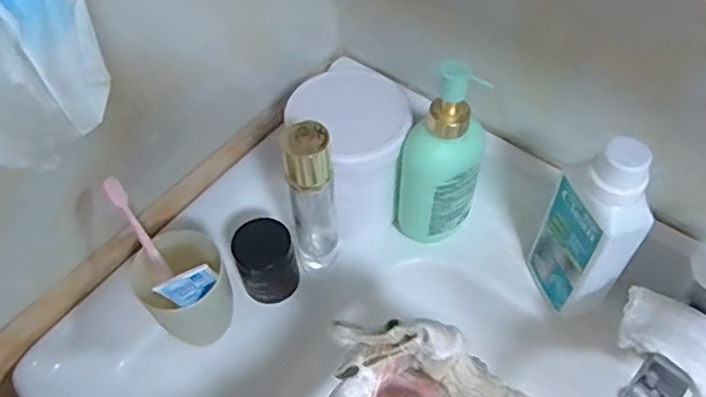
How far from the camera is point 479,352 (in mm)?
673

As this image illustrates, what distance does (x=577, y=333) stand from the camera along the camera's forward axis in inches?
24.04

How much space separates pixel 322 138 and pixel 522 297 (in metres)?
0.276

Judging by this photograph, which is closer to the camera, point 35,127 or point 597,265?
point 35,127

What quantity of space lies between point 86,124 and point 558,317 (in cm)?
46.9

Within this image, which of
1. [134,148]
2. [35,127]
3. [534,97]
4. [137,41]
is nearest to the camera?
[35,127]

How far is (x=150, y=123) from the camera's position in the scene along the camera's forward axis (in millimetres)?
551

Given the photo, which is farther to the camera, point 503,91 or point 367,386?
point 503,91

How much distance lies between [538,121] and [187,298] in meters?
0.372

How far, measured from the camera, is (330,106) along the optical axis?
59.5 centimetres

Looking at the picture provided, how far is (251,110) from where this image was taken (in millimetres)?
657

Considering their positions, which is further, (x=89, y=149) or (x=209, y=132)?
(x=209, y=132)

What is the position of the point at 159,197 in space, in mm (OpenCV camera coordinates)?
(-193, -1, 620)

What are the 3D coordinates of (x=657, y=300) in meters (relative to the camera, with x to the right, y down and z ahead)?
(0.244, 0.082, 0.499)

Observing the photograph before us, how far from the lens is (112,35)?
46.4 centimetres

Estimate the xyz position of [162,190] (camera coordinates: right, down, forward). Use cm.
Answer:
(-18.9, -0.8, 61.8)

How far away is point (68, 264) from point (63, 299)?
0.131 ft

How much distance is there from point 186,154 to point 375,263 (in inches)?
8.76

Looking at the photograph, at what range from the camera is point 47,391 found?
21.55 inches

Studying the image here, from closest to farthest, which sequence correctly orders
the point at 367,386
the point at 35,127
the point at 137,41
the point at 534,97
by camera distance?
the point at 35,127, the point at 367,386, the point at 137,41, the point at 534,97

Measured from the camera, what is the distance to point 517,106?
0.628 m

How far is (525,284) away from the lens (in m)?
0.622

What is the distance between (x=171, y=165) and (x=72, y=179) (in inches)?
4.27
